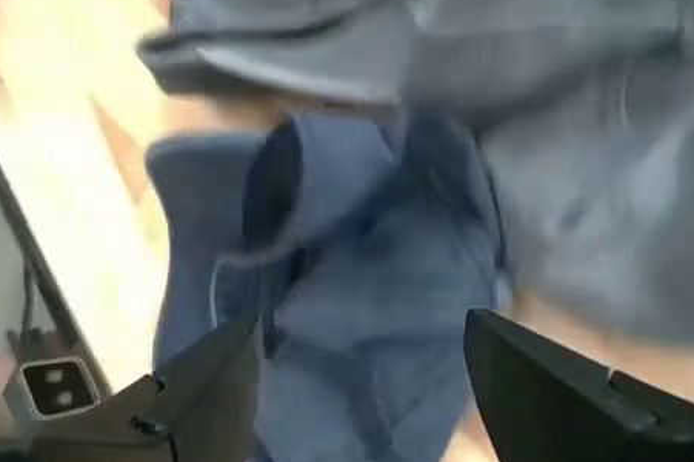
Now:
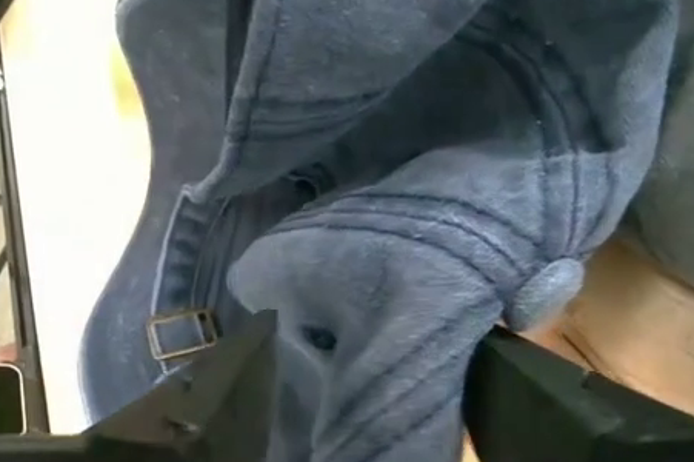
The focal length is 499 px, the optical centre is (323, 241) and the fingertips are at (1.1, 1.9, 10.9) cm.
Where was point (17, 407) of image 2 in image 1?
[84, 386]
